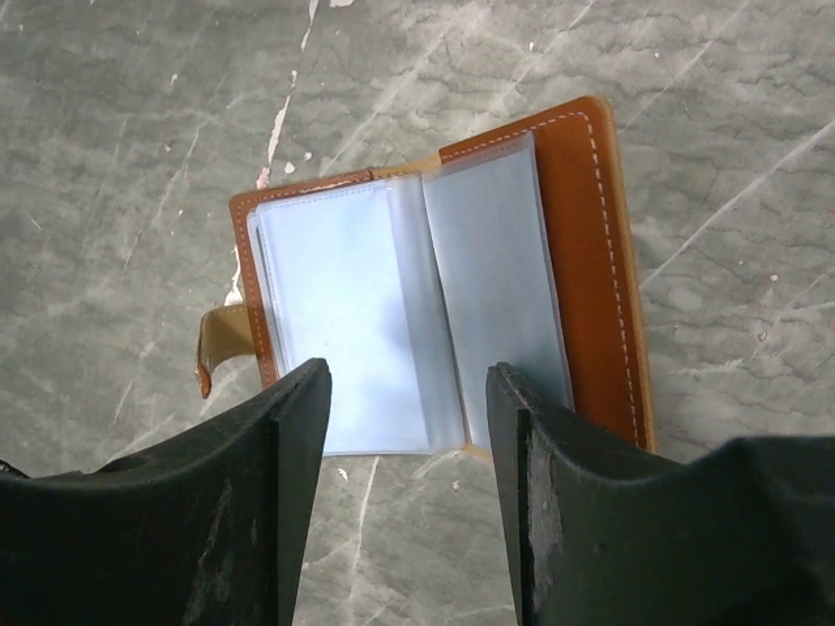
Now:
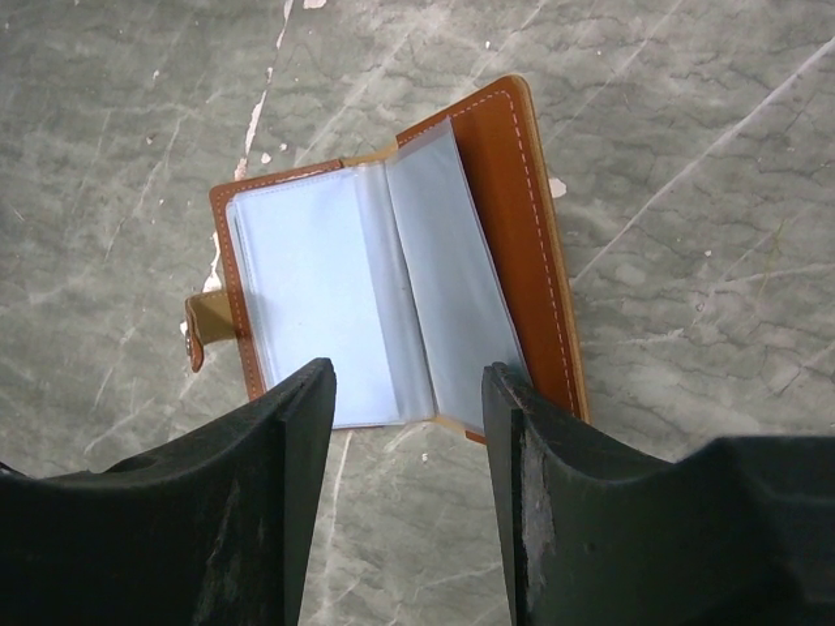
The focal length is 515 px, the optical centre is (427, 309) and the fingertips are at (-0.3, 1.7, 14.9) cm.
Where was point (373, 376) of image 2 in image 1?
[403, 401]
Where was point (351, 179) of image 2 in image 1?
[384, 192]
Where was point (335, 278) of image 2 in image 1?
[363, 298]
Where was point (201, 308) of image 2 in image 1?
[218, 323]
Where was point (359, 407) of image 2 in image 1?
[387, 433]
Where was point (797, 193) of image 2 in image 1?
out of view
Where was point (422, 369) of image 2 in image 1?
[454, 397]
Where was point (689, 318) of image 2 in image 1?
[750, 348]
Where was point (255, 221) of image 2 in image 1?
[278, 233]
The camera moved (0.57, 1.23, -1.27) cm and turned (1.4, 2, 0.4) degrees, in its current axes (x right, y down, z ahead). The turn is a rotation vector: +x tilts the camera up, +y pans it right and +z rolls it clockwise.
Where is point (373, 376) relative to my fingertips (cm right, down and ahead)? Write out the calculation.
Same point in image 1: (403, 401)
Lens distortion: small
With the camera's turn undone = (403, 401) rotated by (-1.4, -2, -0.4) degrees = (385, 414)
Parallax in y = 414 - 376 = 38 px
Pixels from centre = 414 - 309 = 105 px
Depth = (focal length * move down - pixels from centre * move ahead) / parallax = (515 * 1.23 - 105 * (-1.27)) / 38 = (633.45 - (-133.35)) / 38 = 766.8 / 38 = 20.2 cm
Right of the camera = (x - centre x) * depth / focal length = (373 - 427) * 20.2 / 515 = -2.1 cm
Down from the camera = (y - centre y) * depth / focal length = (376 - 309) * 20.2 / 515 = 2.6 cm
From the fingertips = (right, down, depth) - fingertips = (-2.1, 2.6, 20.2) - (-0.3, 1.7, 14.9) = (-1.8, 0.9, 5.3) cm
Would closing now pinch that exact spot? no
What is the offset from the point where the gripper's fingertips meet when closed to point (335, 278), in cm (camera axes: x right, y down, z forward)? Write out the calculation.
Same point in image 1: (363, 298)
Lens distortion: small
With the camera's turn undone = (363, 298) rotated by (-1.4, -2, -0.4) degrees = (345, 311)
Parallax in y = 311 - 278 = 33 px
Pixels from centre = 311 - 309 = 2 px
Depth = (focal length * move down - pixels from centre * move ahead) / parallax = (515 * 1.23 - 2 * (-1.27)) / 33 = (633.45 - (-2.54)) / 33 = 635.99 / 33 = 19.3 cm
Right of the camera = (x - centre x) * depth / focal length = (335 - 427) * 19.3 / 515 = -3.4 cm
Down from the camera = (y - centre y) * depth / focal length = (278 - 309) * 19.3 / 515 = -1.2 cm
From the fingertips = (right, down, depth) - fingertips = (-3.4, -1.2, 19.3) - (-0.3, 1.7, 14.9) = (-3.1, -2.9, 4.4) cm
Would closing now pinch that exact spot? no
